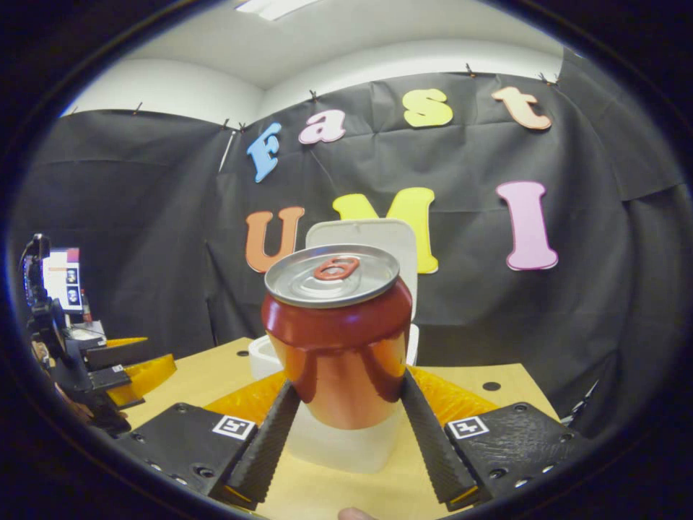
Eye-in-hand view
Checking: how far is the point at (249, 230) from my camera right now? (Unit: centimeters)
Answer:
98.1 centimeters
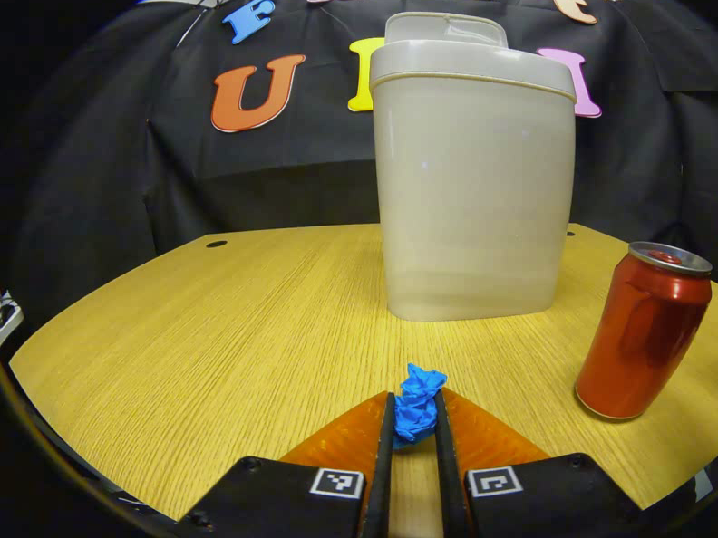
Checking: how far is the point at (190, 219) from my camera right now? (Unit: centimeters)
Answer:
77.3 centimeters
